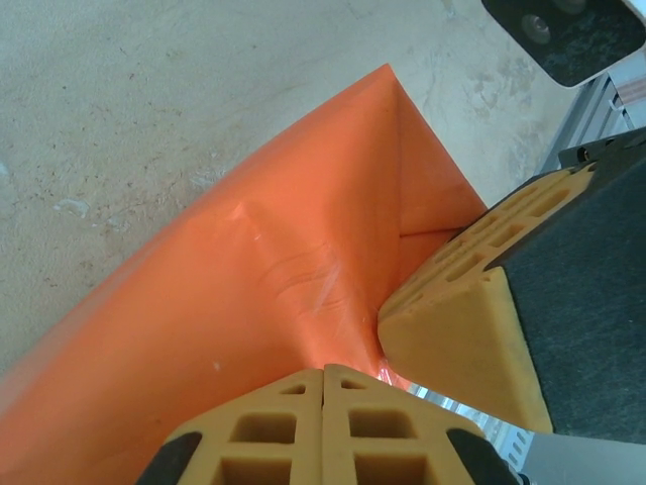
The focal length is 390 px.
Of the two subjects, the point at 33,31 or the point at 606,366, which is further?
the point at 33,31

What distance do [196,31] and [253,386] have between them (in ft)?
0.776

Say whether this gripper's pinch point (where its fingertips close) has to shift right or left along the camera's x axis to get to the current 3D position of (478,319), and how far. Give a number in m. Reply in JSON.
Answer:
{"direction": "right", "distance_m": 0.032}

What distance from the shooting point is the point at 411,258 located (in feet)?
0.406

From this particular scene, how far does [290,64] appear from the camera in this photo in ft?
0.924

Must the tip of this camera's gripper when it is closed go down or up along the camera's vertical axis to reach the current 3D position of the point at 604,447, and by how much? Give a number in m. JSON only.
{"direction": "down", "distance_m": 0.212}

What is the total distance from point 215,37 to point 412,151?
19.0 cm

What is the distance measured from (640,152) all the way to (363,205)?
0.062m

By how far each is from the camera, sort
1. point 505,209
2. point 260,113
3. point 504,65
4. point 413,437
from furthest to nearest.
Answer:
point 504,65
point 260,113
point 505,209
point 413,437

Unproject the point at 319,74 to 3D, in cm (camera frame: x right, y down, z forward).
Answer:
(0.0, -12.4, 29.5)

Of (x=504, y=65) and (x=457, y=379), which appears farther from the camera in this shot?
(x=504, y=65)

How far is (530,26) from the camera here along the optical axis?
114 millimetres

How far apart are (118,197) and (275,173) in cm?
15.3

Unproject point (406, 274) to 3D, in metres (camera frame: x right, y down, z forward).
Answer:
(0.027, 0.011, 0.122)

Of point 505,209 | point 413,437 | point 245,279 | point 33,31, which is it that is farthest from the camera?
point 33,31

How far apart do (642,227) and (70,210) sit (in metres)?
0.228

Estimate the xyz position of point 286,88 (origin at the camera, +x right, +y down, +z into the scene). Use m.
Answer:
(-0.023, -0.107, 0.278)

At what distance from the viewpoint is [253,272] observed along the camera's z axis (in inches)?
3.51

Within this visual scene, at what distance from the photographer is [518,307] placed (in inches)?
3.02

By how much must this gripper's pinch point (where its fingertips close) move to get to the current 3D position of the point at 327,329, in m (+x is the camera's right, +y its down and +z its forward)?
(0.001, -0.012, 0.003)

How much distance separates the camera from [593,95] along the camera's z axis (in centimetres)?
55.1

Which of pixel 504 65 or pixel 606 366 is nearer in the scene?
pixel 606 366

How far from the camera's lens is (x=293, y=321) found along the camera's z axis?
9.3cm

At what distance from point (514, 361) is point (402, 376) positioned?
33 mm

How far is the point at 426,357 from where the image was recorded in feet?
0.312

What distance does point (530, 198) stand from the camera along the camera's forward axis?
104 mm

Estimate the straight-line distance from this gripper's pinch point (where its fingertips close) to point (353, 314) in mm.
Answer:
19
